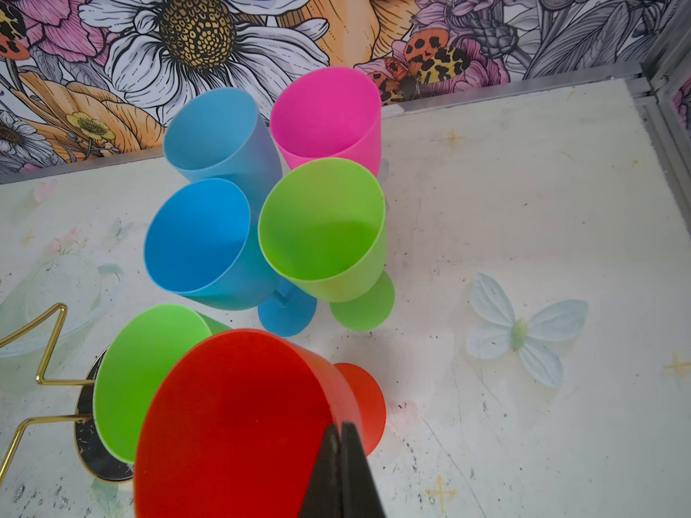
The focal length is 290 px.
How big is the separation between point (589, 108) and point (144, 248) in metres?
0.49

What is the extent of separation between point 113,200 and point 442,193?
1.705 feet

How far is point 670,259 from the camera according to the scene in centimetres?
28.5

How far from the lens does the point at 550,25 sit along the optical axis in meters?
0.36

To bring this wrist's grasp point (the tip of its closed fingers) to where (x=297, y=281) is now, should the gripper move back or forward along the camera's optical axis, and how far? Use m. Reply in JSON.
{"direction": "forward", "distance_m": 0.081}

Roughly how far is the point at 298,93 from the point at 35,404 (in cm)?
49.9

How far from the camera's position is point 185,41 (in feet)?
1.25

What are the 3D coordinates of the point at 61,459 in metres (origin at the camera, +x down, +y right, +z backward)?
(0.226, -0.345, -0.332)

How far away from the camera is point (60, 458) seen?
332 mm

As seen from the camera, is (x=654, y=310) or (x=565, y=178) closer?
(x=654, y=310)

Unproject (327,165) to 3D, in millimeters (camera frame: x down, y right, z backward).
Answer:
(-59, -13, -201)

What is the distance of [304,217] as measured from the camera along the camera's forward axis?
22.6cm

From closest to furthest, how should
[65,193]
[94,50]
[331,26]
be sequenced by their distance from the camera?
[331,26] < [94,50] < [65,193]

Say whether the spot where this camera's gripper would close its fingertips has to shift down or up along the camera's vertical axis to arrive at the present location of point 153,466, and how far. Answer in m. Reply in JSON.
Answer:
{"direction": "down", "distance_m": 0.021}

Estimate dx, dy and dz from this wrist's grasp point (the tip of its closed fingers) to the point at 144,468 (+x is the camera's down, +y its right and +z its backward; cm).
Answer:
(2.0, -7.4, -1.4)

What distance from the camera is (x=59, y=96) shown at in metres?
0.45

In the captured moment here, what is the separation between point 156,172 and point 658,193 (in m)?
0.66

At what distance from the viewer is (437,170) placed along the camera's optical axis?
374mm

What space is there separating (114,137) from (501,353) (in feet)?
2.22

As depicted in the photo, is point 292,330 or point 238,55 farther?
point 238,55

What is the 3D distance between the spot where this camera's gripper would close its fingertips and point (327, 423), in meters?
0.06

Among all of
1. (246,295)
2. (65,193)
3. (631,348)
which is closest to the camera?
(246,295)

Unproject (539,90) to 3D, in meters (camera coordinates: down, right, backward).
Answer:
(-0.207, 0.256, -0.401)

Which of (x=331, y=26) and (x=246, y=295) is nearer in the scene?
(x=246, y=295)

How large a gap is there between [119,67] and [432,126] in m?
0.44

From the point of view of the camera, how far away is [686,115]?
0.38 metres

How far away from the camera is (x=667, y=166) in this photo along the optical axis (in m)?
0.34
